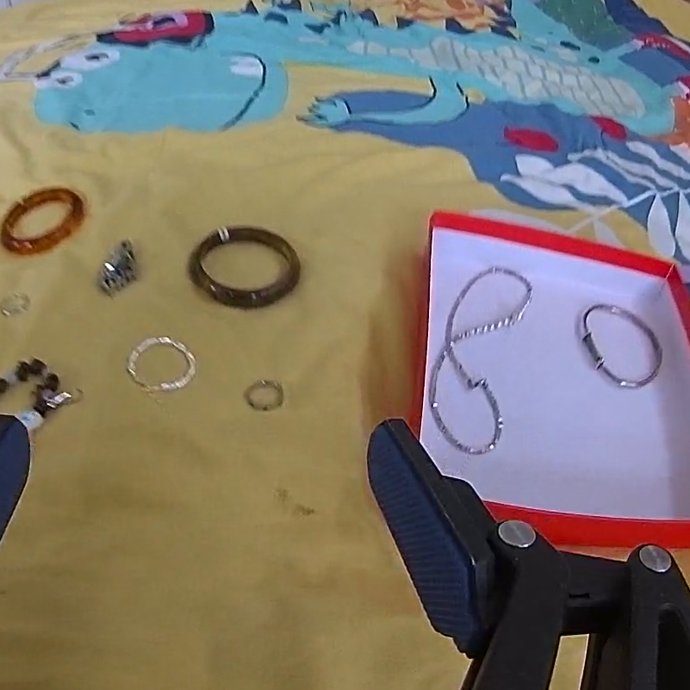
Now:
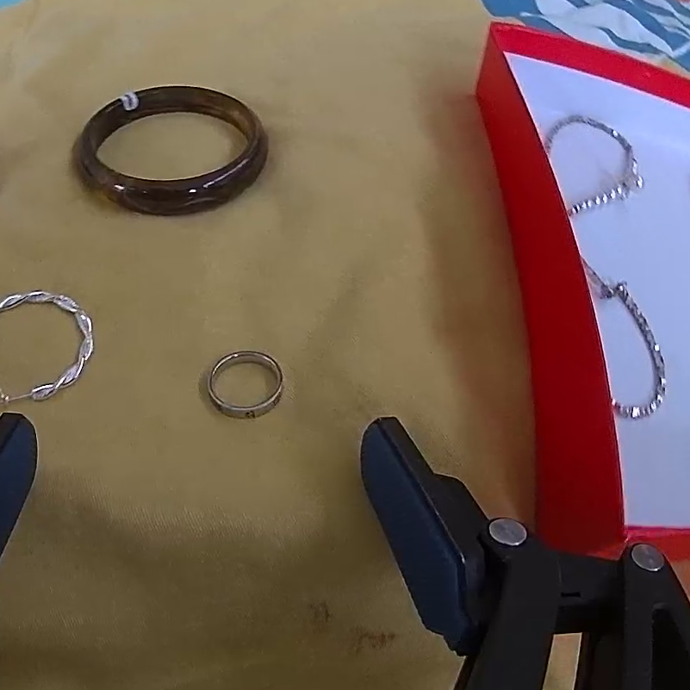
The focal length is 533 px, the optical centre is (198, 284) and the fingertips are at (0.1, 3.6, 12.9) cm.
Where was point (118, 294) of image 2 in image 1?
[208, 345]
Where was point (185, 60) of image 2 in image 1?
[260, 207]
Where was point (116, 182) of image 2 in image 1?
[212, 284]
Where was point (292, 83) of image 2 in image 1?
[321, 232]
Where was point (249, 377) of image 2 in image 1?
[268, 392]
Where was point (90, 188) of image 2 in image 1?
[197, 285]
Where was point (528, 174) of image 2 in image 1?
[423, 311]
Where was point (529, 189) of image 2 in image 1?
[422, 319]
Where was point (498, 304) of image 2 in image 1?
[402, 378]
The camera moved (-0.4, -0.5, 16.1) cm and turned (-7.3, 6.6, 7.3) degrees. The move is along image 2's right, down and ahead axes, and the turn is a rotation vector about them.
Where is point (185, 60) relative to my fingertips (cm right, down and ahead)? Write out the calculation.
In image 1: (260, 207)
Lens distortion: too large to triangulate
Estimated depth: about 24.6 cm
Right of the camera: about -0.6 cm
Down from the camera: about -11.0 cm
From the fingertips = (right, down, depth) - fingertips = (-0.6, -11.0, 24.6) - (0.1, 3.6, 12.9) = (-0.7, -14.6, 11.7) cm
Would the fingertips close on that exact spot? no
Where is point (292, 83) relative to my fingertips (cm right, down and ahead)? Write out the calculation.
In image 1: (321, 232)
Lens distortion: too large to triangulate
Estimated depth: about 22.4 cm
Right of the camera: about 4.2 cm
Down from the camera: about -9.0 cm
From the fingertips = (right, down, depth) - fingertips = (4.2, -9.0, 22.4) - (0.1, 3.6, 12.9) = (4.1, -12.6, 9.5) cm
Would the fingertips close on that exact spot? no
